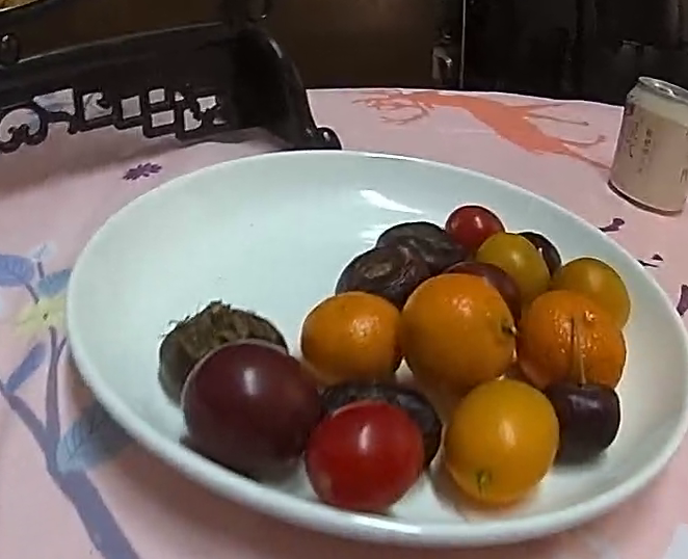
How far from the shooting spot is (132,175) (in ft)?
1.346

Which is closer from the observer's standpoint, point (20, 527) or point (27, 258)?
point (20, 527)

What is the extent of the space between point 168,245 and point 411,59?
96.4 cm

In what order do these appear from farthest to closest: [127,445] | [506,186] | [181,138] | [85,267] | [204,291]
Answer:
1. [181,138]
2. [506,186]
3. [204,291]
4. [85,267]
5. [127,445]

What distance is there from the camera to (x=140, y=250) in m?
0.277

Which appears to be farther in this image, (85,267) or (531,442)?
(85,267)

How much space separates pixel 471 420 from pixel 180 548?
96 mm

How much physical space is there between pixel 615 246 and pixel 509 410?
157 millimetres

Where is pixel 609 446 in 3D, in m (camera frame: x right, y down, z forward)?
(0.100, 0.056, 0.216)

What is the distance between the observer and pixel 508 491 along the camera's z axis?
18.0cm

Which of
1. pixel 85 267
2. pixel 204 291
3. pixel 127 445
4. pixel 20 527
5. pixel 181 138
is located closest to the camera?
pixel 20 527

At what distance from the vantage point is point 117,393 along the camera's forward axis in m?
0.185

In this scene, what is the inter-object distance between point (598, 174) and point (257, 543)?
42.5cm

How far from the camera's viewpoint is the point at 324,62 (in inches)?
44.20

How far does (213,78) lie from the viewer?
0.439 meters

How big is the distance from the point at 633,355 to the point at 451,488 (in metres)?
0.117

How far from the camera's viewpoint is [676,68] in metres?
1.265

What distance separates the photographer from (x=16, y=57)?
0.339 meters

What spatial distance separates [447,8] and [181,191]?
0.959 meters

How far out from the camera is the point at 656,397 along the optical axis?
0.227 m

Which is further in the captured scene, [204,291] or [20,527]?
[204,291]

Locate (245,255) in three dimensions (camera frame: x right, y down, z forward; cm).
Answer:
(-4.7, -1.2, 31.0)

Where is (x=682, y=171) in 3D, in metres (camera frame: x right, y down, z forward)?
(0.254, -0.090, 0.427)
